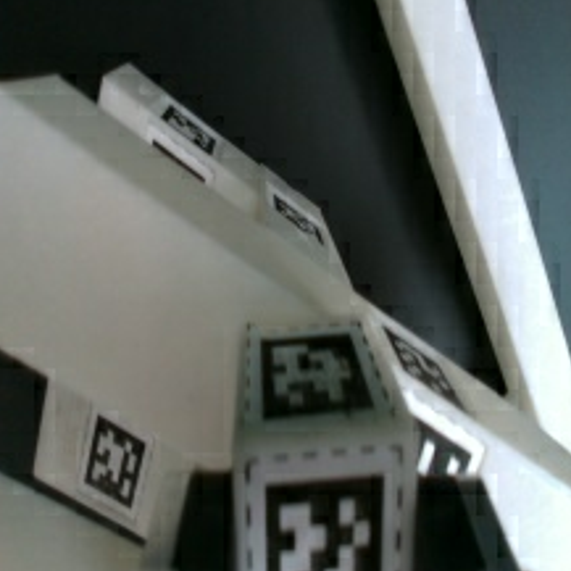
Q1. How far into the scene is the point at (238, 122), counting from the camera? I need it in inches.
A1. 7.3 inches

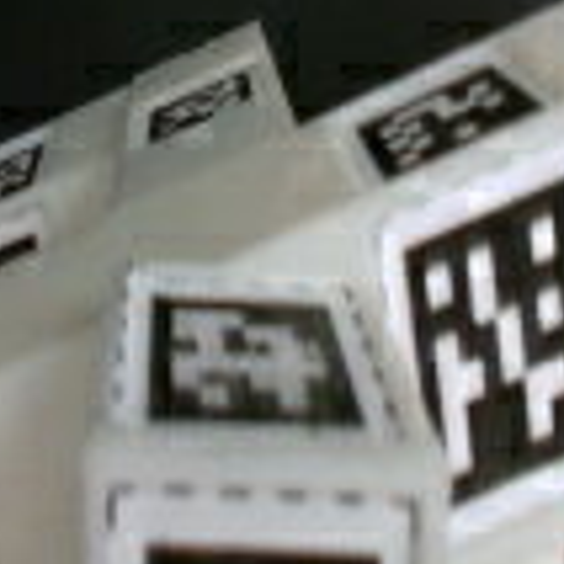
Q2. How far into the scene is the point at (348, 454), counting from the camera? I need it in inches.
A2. 2.8 inches

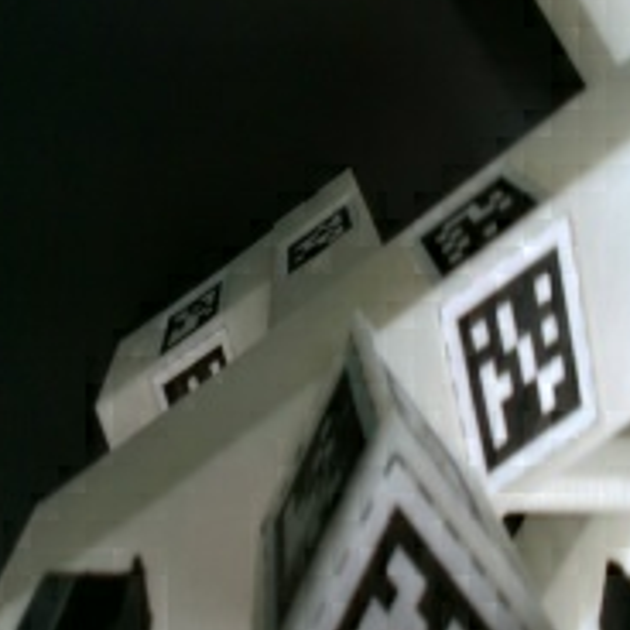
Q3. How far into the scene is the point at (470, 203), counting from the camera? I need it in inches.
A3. 4.6 inches

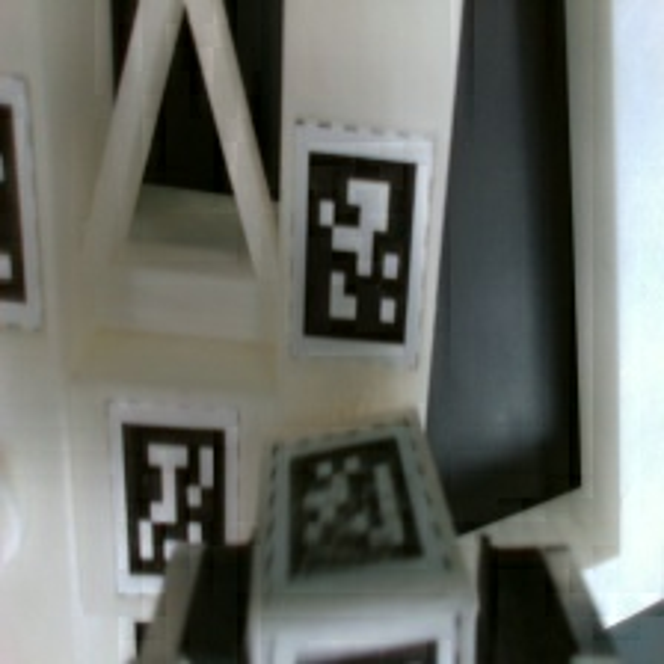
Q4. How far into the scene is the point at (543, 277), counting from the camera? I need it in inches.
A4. 7.8 inches

